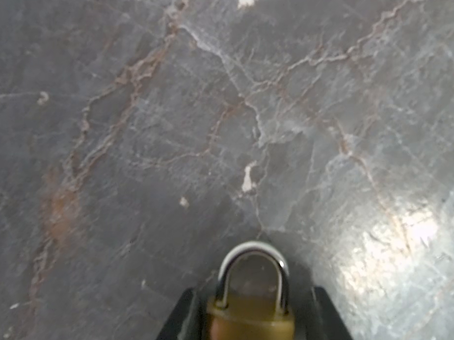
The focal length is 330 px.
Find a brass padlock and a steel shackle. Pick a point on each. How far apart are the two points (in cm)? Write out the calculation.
Brass padlock: pixel (250, 324), depth ≈ 8.8 cm
Steel shackle: pixel (246, 248), depth ≈ 9.6 cm
Difference in the image plane ≈ 1.6 cm
Depth difference = 9.6 − 8.8 = 0.8 cm
Distance = √(difference in the image plane² + depth difference²) = √(1.6² + 0.8²) = 1.8 cm
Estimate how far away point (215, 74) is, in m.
0.094
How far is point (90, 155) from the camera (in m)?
0.095
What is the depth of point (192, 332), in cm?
8.2
